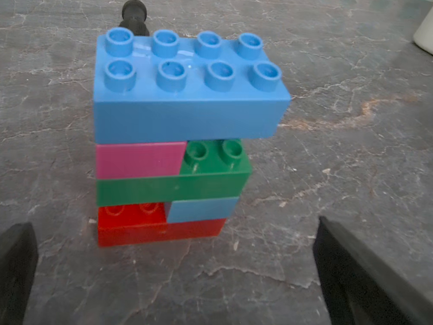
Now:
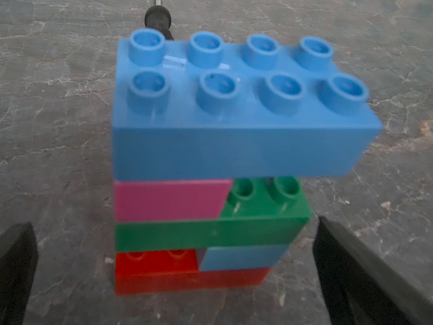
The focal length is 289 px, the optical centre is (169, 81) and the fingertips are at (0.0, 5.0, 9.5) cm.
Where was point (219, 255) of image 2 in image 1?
[182, 207]
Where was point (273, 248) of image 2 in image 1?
[225, 200]
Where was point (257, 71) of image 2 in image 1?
[204, 59]
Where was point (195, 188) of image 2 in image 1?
[159, 149]
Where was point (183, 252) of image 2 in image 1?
[153, 208]
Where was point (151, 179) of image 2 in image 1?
[124, 142]
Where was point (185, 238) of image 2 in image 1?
[154, 192]
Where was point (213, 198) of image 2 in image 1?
[173, 157]
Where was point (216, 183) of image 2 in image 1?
[175, 144]
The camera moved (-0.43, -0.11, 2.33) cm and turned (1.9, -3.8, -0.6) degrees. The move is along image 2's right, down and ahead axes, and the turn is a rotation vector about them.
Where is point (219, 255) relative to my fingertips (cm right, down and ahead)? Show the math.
In image 1: (182, 207)
Lens distortion: small
Without the rotation = (182, 207) rotated by (-1.9, 3.8, 0.6) degrees = (200, 219)
Shift in y = 219 − 255 = -36 px
Pixels from centre = 219 − 81 = 138 px
Depth = (focal length × move down − pixels from centre × move ahead) / shift = (289 × (-0.11) − 138 × 2.33) / (-36) = (-31.79 − 321.54) / (-36) = -353.33 / (-36) = 9.8 cm
Right of the camera ≈ 1.7 cm
Down from the camera ≈ 5.5 cm
From the fingertips = (right, down, depth) − fingertips = (1.7, 5.5, 9.8) − (0.0, 5.0, 9.5) = (1.7, 0.5, 0.3) cm
Would closing now pinch that exact spot? yes
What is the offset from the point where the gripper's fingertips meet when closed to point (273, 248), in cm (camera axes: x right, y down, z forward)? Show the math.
In image 1: (225, 200)
Lens distortion: small
Without the rotation = (225, 200) rotated by (-1.9, 3.8, 0.6) degrees = (245, 214)
Shift in y = 214 − 248 = -34 px
Pixels from centre = 214 − 81 = 133 px
Depth = (focal length × move down − pixels from centre × move ahead) / shift = (289 × (-0.11) − 133 × 2.33) / (-34) = (-31.79 − 309.89) / (-34) = -341.68 / (-34) = 10.0 cm
Right of the camera ≈ 3.7 cm
Down from the camera ≈ 5.4 cm
From the fingertips = (right, down, depth) − fingertips = (3.7, 5.4, 10.0) − (0.0, 5.0, 9.5) = (3.7, 0.4, 0.5) cm
Would closing now pinch that exact spot? maybe
